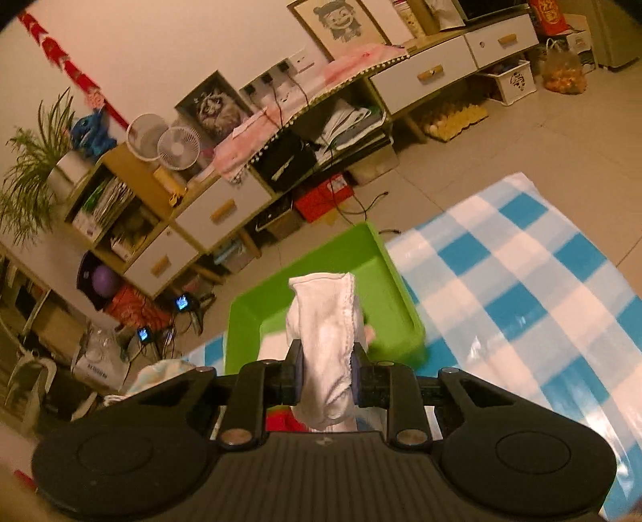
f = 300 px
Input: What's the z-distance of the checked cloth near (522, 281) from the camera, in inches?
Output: about 10.9 inches
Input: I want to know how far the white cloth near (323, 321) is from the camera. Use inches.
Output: about 5.5 inches
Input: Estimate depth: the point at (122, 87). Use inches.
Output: about 34.3 inches
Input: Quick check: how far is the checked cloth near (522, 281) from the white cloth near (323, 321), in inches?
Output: about 10.2 inches
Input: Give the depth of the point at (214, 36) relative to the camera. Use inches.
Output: about 33.9 inches
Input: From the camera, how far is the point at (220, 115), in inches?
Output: about 42.8 inches
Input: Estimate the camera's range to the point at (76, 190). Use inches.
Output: about 34.3 inches
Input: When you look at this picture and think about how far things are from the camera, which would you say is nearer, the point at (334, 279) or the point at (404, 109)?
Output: the point at (334, 279)
